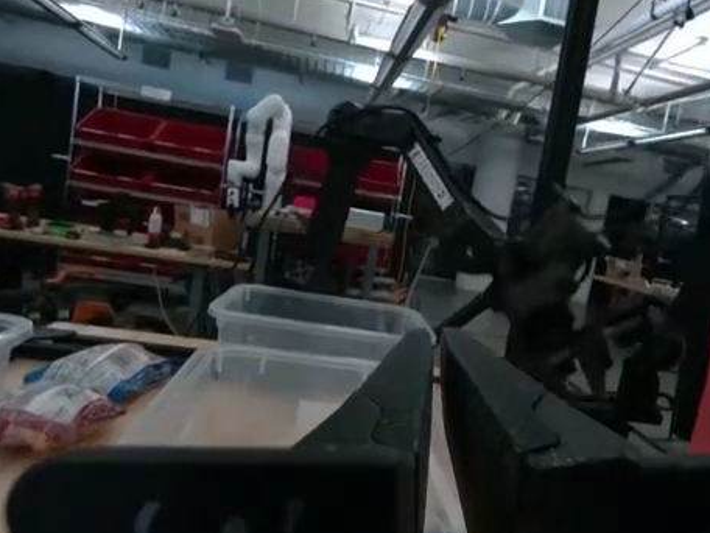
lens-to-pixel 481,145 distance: 5.00 m.
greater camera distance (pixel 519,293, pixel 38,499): Pixel 519,293.
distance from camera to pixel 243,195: 2.82 m.
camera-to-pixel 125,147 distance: 3.71 m.
